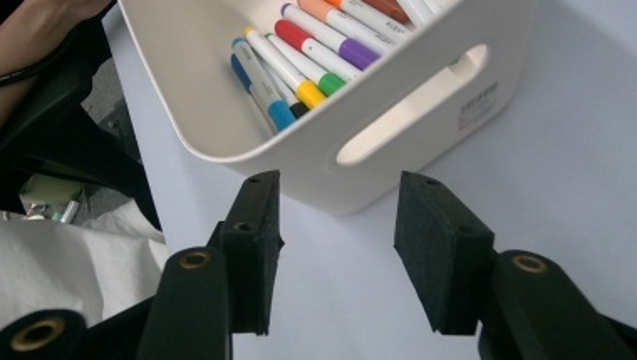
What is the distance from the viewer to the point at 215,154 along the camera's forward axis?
0.15 metres

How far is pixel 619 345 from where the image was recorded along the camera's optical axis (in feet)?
0.17

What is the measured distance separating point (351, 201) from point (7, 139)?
0.44 metres

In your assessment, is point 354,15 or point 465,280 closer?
point 465,280

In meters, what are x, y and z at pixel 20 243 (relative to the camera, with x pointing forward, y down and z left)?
(0.369, 0.067, 0.314)

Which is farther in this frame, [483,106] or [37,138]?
[37,138]

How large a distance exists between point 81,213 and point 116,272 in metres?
1.27

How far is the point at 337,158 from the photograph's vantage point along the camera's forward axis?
18.0cm

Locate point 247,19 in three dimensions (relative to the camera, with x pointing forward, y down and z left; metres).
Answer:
(0.355, -0.160, 0.071)

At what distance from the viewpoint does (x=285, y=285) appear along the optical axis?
277 mm

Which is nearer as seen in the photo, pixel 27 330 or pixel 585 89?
pixel 27 330

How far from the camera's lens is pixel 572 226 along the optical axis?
21.9cm

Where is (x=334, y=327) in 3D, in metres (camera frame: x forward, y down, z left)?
(0.255, 0.102, -0.011)

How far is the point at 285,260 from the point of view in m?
0.28

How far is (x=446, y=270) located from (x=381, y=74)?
0.08 meters

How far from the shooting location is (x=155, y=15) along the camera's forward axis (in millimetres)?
234

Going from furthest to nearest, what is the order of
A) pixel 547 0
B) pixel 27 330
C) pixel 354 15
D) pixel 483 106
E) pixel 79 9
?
pixel 79 9
pixel 354 15
pixel 547 0
pixel 483 106
pixel 27 330

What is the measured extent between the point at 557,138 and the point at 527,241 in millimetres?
69

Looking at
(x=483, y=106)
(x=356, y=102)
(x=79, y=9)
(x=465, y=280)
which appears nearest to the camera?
(x=465, y=280)

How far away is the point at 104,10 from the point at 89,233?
290 millimetres

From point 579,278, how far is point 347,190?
139 millimetres

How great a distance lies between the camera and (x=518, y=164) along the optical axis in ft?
0.78

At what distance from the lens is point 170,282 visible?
6.3cm
